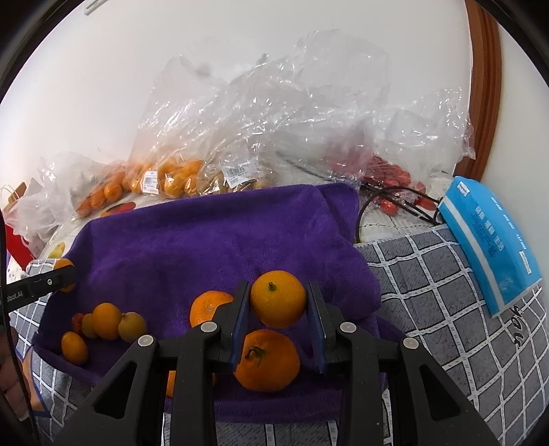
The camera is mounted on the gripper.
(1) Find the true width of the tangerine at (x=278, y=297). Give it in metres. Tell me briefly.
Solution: The estimated width of the tangerine at (x=278, y=297) is 0.028 metres.
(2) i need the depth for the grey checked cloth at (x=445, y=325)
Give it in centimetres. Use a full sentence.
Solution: In this image, the depth of the grey checked cloth at (x=445, y=325) is roughly 12.8 centimetres.
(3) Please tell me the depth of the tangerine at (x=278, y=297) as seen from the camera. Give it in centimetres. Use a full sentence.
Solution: The tangerine at (x=278, y=297) has a depth from the camera of 10.0 centimetres.
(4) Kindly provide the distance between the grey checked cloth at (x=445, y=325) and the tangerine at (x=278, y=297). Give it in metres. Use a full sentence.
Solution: The segment joining the grey checked cloth at (x=445, y=325) and the tangerine at (x=278, y=297) has a length of 0.156 metres.
